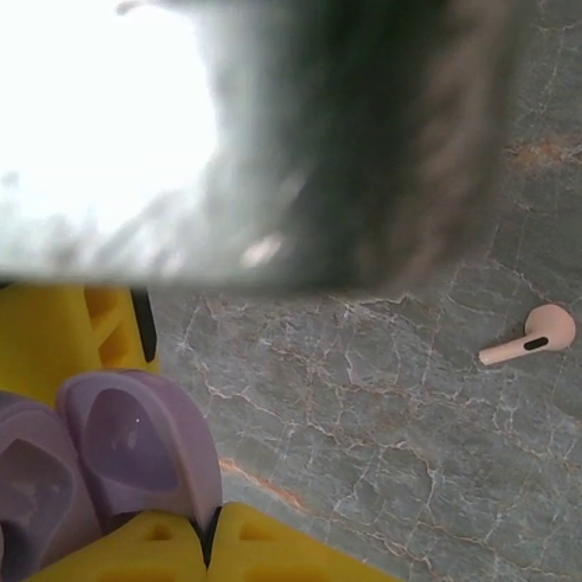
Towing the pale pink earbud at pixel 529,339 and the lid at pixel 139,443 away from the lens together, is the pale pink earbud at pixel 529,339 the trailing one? no
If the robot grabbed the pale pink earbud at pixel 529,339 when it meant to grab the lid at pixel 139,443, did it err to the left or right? right
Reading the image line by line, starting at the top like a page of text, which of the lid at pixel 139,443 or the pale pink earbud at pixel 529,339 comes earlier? the pale pink earbud
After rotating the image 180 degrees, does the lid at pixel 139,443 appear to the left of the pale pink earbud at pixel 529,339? no
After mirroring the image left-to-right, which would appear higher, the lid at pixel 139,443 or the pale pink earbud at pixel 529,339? the pale pink earbud
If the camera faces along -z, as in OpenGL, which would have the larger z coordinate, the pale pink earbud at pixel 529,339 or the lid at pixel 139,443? the lid
